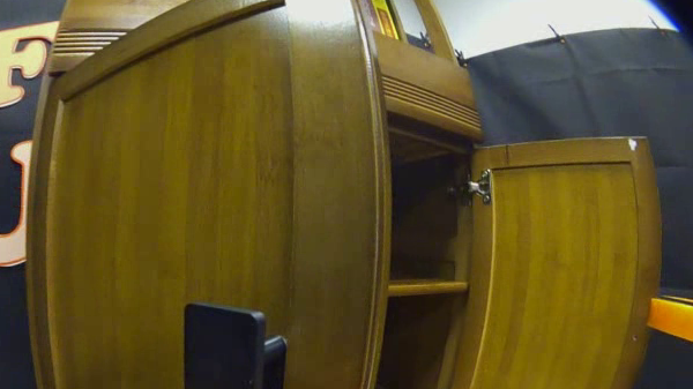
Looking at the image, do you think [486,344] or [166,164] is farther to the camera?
[486,344]

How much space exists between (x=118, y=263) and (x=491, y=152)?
0.504 meters

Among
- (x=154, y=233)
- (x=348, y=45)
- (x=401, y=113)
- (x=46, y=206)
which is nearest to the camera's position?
(x=348, y=45)

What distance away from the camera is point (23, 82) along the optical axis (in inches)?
23.63

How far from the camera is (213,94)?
182mm

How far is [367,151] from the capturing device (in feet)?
0.448

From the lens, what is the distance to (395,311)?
0.664 meters

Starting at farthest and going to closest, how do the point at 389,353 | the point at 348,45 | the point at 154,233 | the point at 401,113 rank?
the point at 389,353, the point at 401,113, the point at 154,233, the point at 348,45

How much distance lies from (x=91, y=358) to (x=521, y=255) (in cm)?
51.2

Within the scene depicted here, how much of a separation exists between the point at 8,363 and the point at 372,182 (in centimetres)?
97.4

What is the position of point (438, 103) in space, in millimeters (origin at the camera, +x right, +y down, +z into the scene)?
(140, -151, 516)

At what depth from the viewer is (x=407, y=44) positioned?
1.695 ft

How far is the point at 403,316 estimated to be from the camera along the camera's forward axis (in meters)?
0.643

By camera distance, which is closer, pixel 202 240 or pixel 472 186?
pixel 202 240

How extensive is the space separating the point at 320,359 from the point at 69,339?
0.746 feet

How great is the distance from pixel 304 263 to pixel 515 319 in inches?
17.12

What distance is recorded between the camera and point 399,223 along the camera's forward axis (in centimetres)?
68.5

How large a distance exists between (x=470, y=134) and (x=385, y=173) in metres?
0.452

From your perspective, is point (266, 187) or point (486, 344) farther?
point (486, 344)

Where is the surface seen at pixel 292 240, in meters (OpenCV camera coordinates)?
(-0.022, 0.021, 0.149)

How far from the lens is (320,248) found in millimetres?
141

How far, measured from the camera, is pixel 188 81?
0.625 feet

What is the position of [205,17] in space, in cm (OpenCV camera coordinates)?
(-6.9, -12.3, 18.7)
